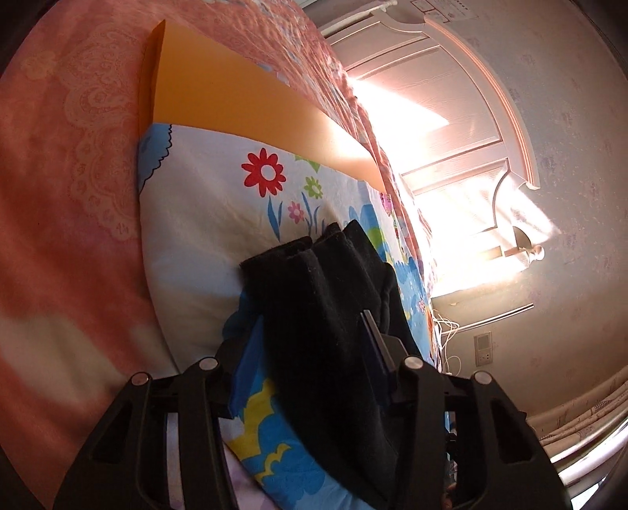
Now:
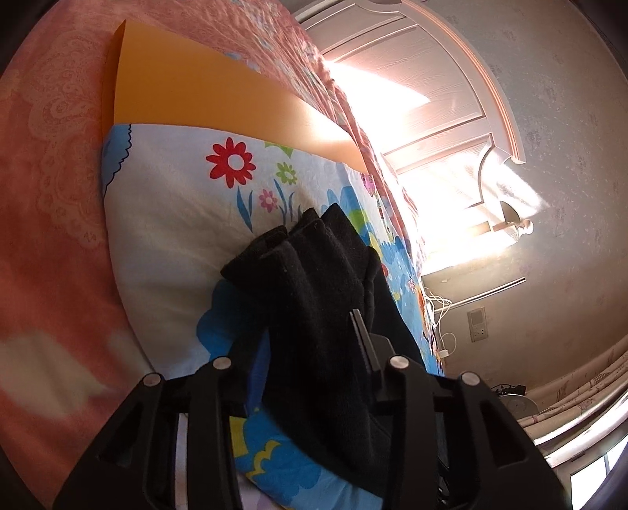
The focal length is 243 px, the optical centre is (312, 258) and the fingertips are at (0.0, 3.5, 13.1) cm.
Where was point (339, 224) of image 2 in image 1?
[359, 238]
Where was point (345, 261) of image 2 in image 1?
[364, 271]
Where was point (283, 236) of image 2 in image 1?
[306, 244]
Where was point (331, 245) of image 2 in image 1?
[350, 255]
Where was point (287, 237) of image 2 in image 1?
[311, 246]
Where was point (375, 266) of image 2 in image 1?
[391, 279]
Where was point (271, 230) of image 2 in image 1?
[296, 240]
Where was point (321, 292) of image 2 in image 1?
[339, 297]
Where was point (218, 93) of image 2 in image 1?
[252, 103]
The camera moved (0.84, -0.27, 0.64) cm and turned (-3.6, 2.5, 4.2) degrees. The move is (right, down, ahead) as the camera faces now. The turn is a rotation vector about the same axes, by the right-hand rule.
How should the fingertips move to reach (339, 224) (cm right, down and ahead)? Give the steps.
Same point in image 1: (359, 238)
Lens distortion: small
With the camera's turn undone = (359, 238) rotated by (3.6, -2.5, -4.2) degrees = (346, 220)
Parallax in x = 346 - 339 = 7 px, too small to triangulate
Depth ≈ 21.0 cm
Right of the camera = (x - centre x) × depth / focal length = (339 - 312) × 21.0 / 243 = 2.3 cm
Down from the camera = (y - centre y) × depth / focal length = (224 - 258) × 21.0 / 243 = -2.9 cm
Offset = (right, down, depth) - fingertips = (2.3, -2.9, 21.0) - (0.0, 3.5, 13.1) = (2.3, -6.4, 7.9) cm
Between the fingers? no
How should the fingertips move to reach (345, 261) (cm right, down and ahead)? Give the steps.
Same point in image 1: (364, 271)
Lens distortion: small
With the camera's turn undone = (364, 271) rotated by (3.6, -2.5, -4.2) degrees = (353, 252)
Parallax in y = 252 - 261 = -9 px, too small to triangulate
Depth ≈ 17.1 cm
Right of the camera = (x - centre x) × depth / focal length = (345 - 312) × 17.1 / 243 = 2.3 cm
Down from the camera = (y - centre y) × depth / focal length = (261 - 258) × 17.1 / 243 = 0.2 cm
Offset = (right, down, depth) - fingertips = (2.3, 0.2, 17.1) - (0.0, 3.5, 13.1) = (2.3, -3.3, 4.0) cm
Between the fingers? no
